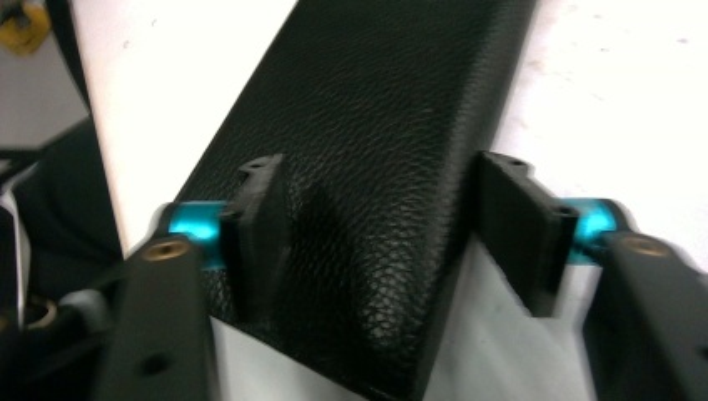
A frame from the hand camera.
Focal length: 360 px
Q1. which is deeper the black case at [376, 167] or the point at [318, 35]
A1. the point at [318, 35]

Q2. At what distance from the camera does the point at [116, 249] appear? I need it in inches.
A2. 10.5 in

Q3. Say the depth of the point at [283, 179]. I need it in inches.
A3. 3.8 in

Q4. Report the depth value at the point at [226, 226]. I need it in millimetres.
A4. 70 mm

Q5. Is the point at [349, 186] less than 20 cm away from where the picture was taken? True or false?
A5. true

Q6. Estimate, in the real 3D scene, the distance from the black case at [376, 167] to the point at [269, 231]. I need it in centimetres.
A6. 3.3 cm

